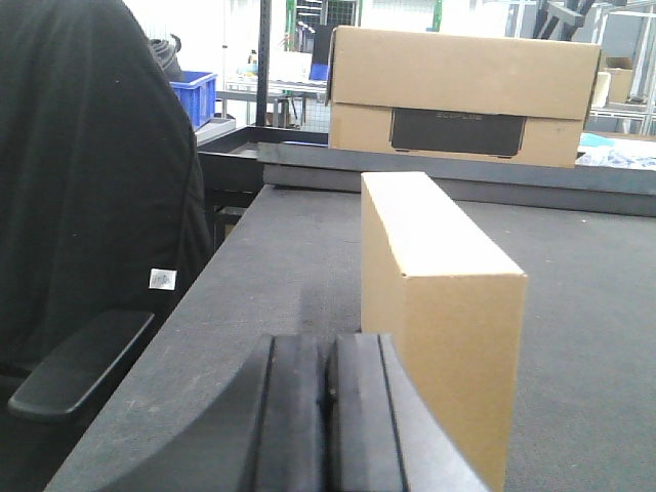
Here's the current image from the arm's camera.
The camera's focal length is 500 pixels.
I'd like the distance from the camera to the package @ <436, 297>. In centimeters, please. about 21.6 cm
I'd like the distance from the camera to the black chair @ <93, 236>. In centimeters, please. about 78.3 cm
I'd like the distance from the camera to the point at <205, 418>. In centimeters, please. about 8.0 cm
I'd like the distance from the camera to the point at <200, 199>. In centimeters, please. about 86.2 cm
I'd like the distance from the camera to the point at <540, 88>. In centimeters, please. about 90.8 cm
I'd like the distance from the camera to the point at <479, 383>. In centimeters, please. about 22.8 cm
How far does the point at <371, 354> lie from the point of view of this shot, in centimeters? about 9.7 cm
